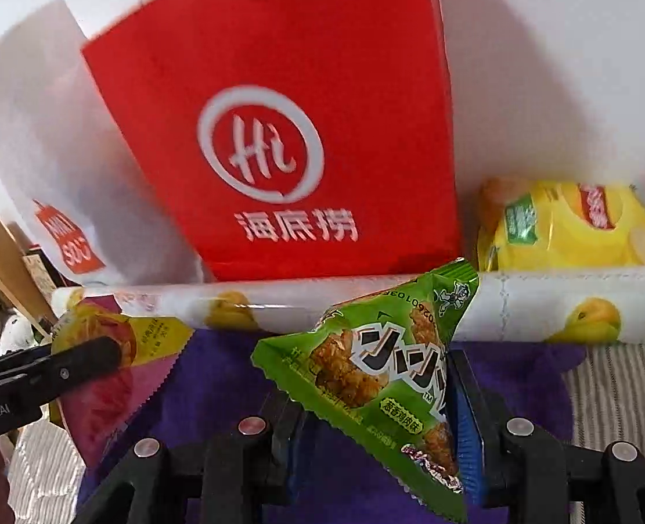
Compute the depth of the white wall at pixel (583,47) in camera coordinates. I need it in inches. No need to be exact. 8
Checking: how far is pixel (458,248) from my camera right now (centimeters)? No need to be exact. 24
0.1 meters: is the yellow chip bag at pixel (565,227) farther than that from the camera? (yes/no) Yes.
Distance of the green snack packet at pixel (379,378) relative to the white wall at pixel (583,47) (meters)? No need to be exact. 0.30
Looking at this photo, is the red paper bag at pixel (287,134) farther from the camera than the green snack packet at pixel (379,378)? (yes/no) Yes.
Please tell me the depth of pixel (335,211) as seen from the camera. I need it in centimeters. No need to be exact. 23
